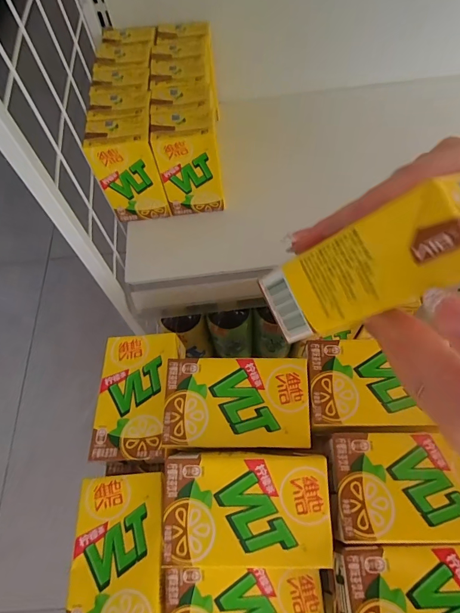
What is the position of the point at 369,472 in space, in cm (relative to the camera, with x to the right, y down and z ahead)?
(9.2, 10.9, 23.8)

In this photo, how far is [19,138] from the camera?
236mm

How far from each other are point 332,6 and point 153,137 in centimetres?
29.1

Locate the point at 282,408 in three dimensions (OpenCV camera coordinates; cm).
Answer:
(3.8, 7.4, 26.4)

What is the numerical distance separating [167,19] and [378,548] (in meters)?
0.61

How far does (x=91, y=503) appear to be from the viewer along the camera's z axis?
278mm

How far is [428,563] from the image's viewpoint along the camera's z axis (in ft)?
0.70

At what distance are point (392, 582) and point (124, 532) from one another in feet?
0.59

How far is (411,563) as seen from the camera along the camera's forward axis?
0.700 feet

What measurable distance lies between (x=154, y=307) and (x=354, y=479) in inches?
10.80

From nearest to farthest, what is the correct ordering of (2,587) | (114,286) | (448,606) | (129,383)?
(448,606) < (129,383) < (114,286) < (2,587)

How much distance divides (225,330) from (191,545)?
35.4cm

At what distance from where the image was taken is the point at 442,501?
8.94 inches

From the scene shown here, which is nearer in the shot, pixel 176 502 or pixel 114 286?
pixel 176 502

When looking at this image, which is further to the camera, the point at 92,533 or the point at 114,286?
the point at 114,286

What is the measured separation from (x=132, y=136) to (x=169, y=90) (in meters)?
0.08

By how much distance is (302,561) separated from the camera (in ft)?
0.73

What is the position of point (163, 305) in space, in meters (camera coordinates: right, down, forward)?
(-0.075, -0.001, 0.422)

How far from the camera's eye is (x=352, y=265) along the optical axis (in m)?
0.17

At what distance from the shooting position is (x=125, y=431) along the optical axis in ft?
0.98

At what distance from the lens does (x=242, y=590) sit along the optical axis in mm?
246

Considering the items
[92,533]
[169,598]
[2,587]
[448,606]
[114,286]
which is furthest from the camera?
[2,587]

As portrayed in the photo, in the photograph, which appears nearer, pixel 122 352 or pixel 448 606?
pixel 448 606
